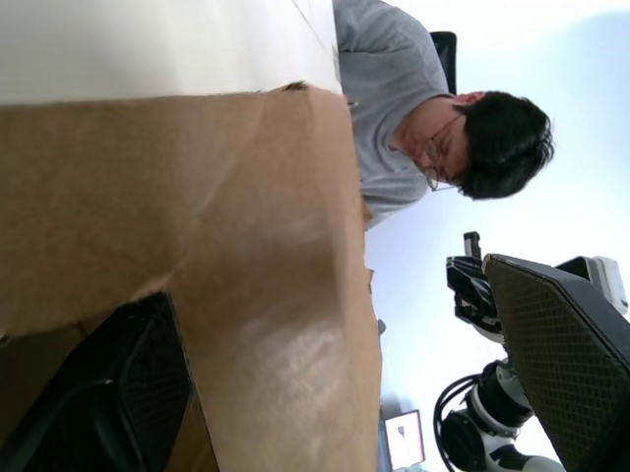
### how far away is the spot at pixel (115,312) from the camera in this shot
2.7 inches

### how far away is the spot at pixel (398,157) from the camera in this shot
35.2 inches

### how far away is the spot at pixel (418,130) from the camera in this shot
33.4 inches

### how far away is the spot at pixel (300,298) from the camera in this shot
3.2 inches

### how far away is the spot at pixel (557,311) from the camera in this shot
2.8 inches

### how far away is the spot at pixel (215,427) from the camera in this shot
3.2 inches

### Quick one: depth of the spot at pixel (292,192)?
2.9 inches

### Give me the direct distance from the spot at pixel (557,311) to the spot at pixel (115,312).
3.1 inches

